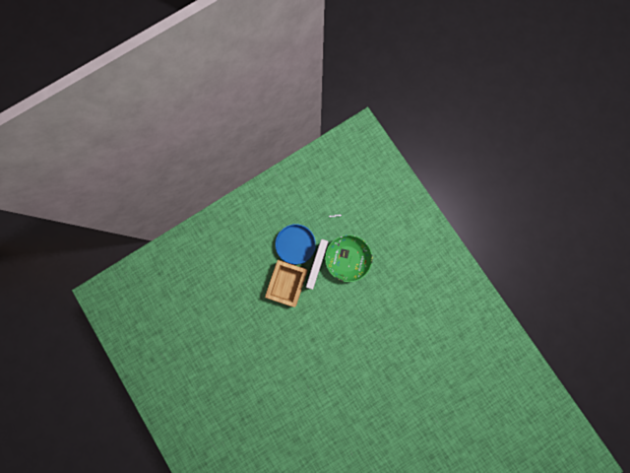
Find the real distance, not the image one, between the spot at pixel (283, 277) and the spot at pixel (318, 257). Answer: Approximately 12 centimeters
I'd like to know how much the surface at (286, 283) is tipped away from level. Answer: Approximately 0 deg
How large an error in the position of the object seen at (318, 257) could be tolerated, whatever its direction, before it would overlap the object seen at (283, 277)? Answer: Approximately 1 centimeter
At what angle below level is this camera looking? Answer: Approximately 83 deg
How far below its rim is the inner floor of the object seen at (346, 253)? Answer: Approximately 4 centimeters
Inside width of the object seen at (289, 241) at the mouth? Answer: Approximately 9 centimeters
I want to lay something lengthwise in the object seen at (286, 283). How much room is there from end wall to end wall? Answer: Approximately 7 centimeters
